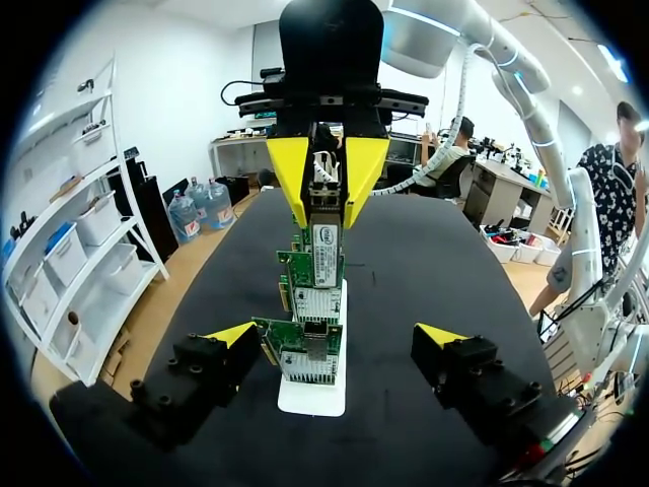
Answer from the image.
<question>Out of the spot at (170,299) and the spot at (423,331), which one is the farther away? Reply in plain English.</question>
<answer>When the spot at (170,299) and the spot at (423,331) are compared by camera distance, the farther is the spot at (170,299).</answer>
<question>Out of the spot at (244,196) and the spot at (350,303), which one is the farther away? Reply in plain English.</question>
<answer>When the spot at (244,196) and the spot at (350,303) are compared by camera distance, the farther is the spot at (244,196).</answer>
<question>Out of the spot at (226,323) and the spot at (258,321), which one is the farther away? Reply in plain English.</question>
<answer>When the spot at (226,323) and the spot at (258,321) are compared by camera distance, the farther is the spot at (226,323).</answer>
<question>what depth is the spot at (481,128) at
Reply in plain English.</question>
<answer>From where the picture was taken, the spot at (481,128) is about 215.1 cm away.</answer>
